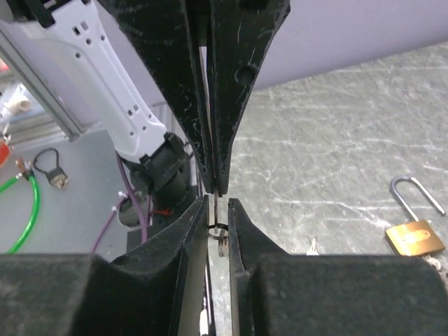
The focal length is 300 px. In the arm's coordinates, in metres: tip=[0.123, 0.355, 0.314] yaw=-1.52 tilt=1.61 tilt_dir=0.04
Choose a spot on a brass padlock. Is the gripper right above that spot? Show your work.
Brass padlock: pixel (412, 237)
Going straight down, the gripper lands at: (217, 204)
Offset right in the picture: about 0.193 m
Offset up in the picture: about 0.116 m, after correcting for the viewing angle (in raw pixels, the point is below the landing spot)
Picture right, in the arm's axes = (cos(yaw), sin(yaw)) = (cos(-1.52), sin(-1.52)) = (0.051, -0.999)
Picture up, in the arm's axes = (-sin(yaw), cos(yaw)) = (0.999, 0.051)
Move = offset right * picture right + offset up * picture up = 0.193 * (0.051, -0.999) + 0.116 * (0.999, 0.051) = (0.126, -0.187) m
Goal = tip + move = (0.123, 0.355) + (0.126, -0.187) = (0.249, 0.168) m
Length of the move = sqrt(0.126^2 + (-0.187)^2) = 0.225 m
Lined up (within 0.02 m)? 0.225 >= 0.02, so no
